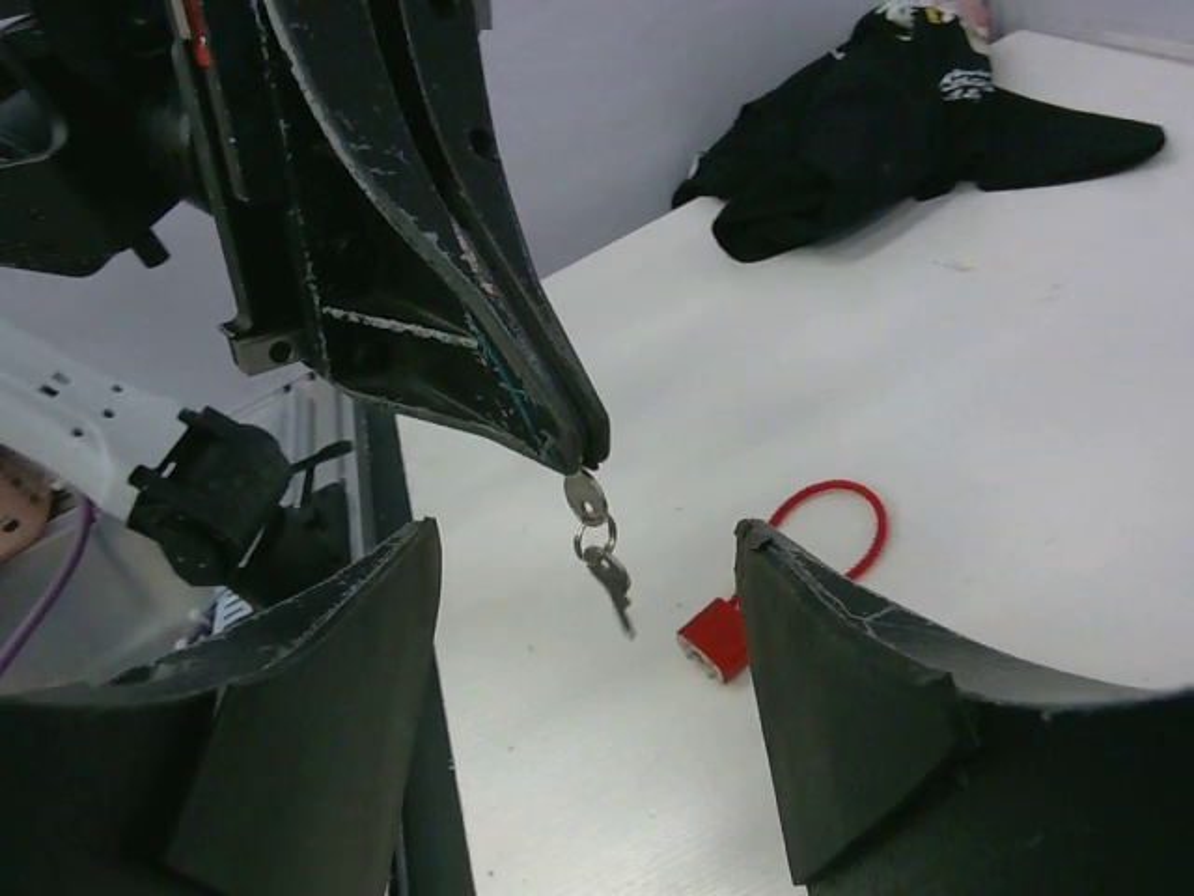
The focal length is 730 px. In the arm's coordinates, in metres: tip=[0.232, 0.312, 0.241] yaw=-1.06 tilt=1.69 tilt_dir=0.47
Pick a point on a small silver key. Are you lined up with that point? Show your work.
Small silver key: at (586, 499)
Where the gripper would land, going straight down: (782, 871)
Gap right in the image ≈ -0.004 m
Gap up in the image ≈ 0.017 m
Image right, in the arm's axes = (cos(yaw), sin(yaw)) = (cos(-1.06), sin(-1.06)) = (0.489, -0.872)
Image up, in the arm's axes = (-sin(yaw), cos(yaw)) = (0.872, 0.489)
Move = gap right × image right + gap up × image up = -0.004 × (0.489, -0.872) + 0.017 × (0.872, 0.489) = (0.013, 0.012) m
Goal = tip + move = (0.232, 0.312) + (0.013, 0.012) = (0.245, 0.324) m
Distance to move = √(0.013² + 0.012²) = 0.018 m
Lined up (within 0.02 m)? 0.018 < 0.02, so yes
